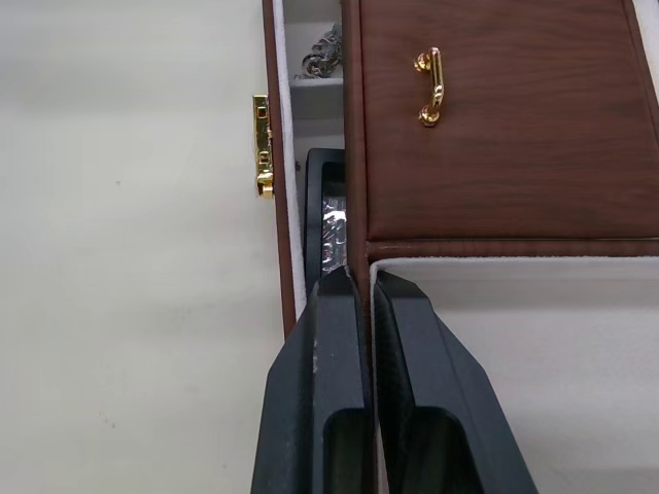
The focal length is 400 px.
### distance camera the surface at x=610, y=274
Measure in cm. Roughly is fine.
11cm.

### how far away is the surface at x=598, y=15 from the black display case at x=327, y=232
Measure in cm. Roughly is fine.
11cm.

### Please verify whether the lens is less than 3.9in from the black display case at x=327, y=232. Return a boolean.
False

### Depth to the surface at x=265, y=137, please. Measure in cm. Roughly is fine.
13cm.

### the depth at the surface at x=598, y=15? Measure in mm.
119mm.

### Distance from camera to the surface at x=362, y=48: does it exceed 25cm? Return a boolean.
False

